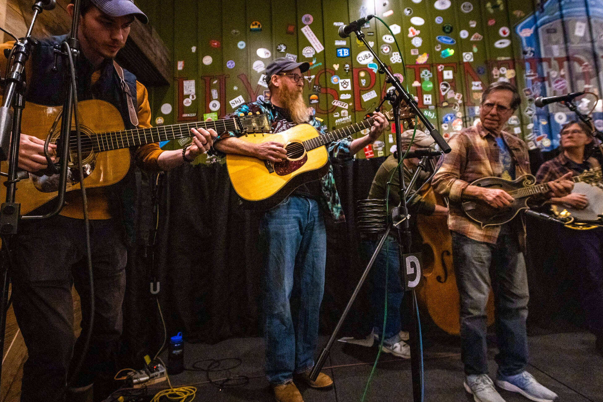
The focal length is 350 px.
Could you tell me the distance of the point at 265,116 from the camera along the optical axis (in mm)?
2234

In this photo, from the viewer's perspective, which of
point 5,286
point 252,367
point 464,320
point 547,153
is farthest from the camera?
point 547,153

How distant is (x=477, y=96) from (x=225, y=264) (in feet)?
11.7

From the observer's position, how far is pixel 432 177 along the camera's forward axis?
2017mm

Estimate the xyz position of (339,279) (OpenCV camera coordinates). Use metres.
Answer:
(0.37, 0.75, 3.44)

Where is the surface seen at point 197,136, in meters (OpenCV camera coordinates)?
(-0.53, -0.33, 1.78)

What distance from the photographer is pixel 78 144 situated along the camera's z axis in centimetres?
114

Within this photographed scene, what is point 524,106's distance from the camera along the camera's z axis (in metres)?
4.25

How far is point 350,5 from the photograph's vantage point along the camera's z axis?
447 cm

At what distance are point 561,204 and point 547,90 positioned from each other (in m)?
2.12

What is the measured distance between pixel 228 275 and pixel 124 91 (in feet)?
7.09

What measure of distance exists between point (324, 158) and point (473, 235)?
3.39ft

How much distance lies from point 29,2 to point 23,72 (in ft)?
5.24

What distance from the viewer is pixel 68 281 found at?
4.91 feet

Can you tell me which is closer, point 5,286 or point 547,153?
point 5,286

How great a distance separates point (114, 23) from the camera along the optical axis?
1.54m

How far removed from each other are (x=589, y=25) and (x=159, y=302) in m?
5.88

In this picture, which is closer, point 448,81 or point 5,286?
point 5,286

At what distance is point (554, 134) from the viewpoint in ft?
13.9

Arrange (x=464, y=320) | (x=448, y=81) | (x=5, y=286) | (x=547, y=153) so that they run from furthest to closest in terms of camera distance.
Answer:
(x=448, y=81) → (x=547, y=153) → (x=464, y=320) → (x=5, y=286)

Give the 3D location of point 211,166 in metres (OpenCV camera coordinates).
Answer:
(-0.89, -0.35, 3.52)

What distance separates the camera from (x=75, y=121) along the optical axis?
1.44 meters

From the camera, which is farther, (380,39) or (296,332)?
(380,39)
